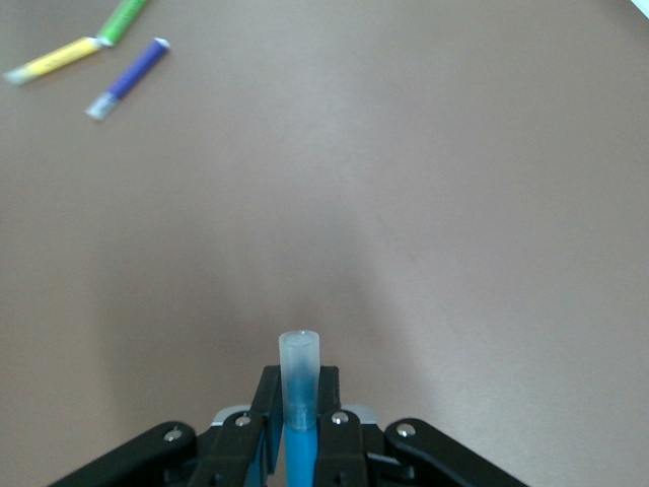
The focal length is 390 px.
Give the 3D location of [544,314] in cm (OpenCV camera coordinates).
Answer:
(18.1, 5.7, 32.5)

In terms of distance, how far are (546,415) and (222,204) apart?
0.352 meters

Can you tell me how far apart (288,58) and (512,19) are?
25.2 centimetres

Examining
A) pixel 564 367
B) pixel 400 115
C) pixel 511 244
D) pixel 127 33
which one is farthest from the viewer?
pixel 127 33

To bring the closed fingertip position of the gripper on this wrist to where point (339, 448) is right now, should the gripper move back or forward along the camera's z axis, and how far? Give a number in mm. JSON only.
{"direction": "back", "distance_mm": 65}

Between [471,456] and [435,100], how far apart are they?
379 millimetres

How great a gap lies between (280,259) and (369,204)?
10.3cm

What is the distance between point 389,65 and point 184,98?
250mm

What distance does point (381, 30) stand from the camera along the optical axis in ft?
1.483

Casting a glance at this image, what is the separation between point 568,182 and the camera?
355mm

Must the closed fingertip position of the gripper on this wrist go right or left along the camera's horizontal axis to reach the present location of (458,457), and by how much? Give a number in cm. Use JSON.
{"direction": "right", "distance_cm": 4.4}

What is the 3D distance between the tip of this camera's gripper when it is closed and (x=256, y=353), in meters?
0.210

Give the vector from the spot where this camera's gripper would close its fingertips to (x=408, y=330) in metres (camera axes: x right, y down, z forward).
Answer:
(0.082, 0.015, 0.179)

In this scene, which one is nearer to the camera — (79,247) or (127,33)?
(79,247)

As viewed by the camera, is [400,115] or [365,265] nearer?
[365,265]

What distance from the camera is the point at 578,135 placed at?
1.203ft

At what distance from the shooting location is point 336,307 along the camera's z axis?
36.1 centimetres

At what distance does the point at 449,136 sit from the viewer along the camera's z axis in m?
0.393

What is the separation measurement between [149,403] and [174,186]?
22.7cm

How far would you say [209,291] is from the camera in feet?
1.282

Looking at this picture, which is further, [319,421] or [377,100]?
[377,100]

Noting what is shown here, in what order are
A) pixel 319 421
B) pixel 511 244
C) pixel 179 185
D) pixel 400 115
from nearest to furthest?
1. pixel 319 421
2. pixel 511 244
3. pixel 400 115
4. pixel 179 185

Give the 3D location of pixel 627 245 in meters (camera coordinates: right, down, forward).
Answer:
(0.254, 0.000, 0.329)

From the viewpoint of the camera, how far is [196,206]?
0.425 m

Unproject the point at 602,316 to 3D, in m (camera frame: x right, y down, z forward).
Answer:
(0.224, 0.058, 0.316)

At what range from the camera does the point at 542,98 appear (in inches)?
15.18

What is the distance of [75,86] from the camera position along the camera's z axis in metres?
0.523
